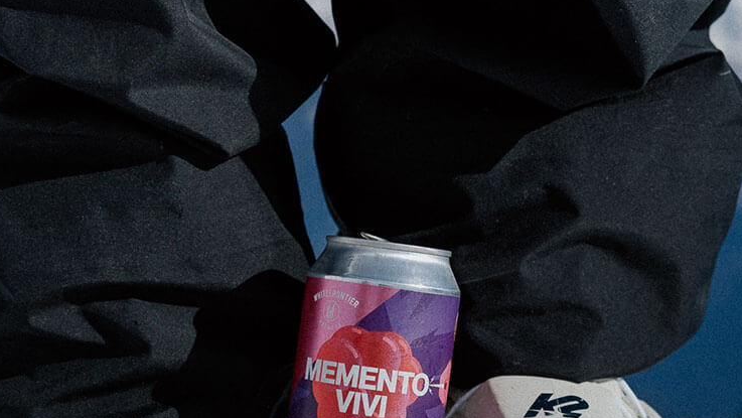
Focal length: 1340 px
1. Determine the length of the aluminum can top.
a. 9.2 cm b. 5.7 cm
b.
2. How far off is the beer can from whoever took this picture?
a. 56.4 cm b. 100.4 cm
a.
